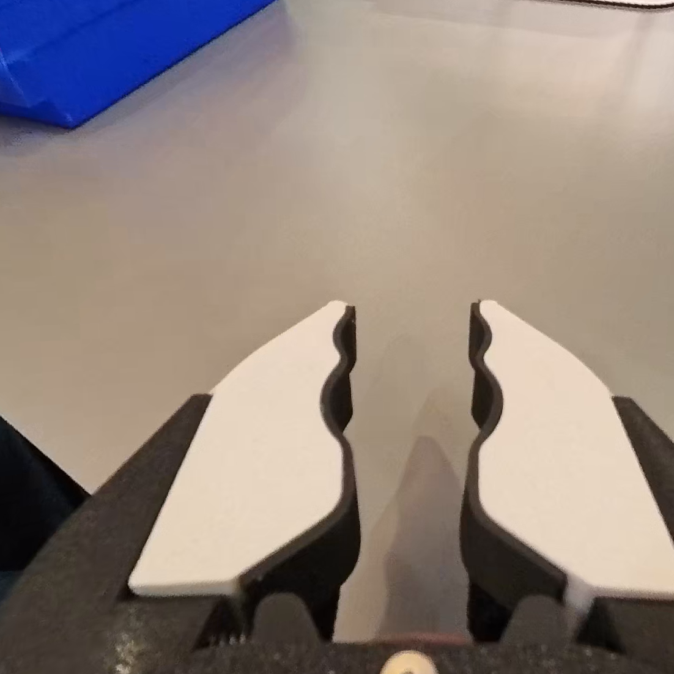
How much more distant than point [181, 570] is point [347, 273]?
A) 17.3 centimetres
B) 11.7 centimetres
A)
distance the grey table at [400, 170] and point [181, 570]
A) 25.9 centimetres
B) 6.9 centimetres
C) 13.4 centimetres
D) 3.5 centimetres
A)
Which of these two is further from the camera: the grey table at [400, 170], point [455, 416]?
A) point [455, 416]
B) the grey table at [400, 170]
B)
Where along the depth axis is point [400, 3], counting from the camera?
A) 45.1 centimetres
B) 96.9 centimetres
A)
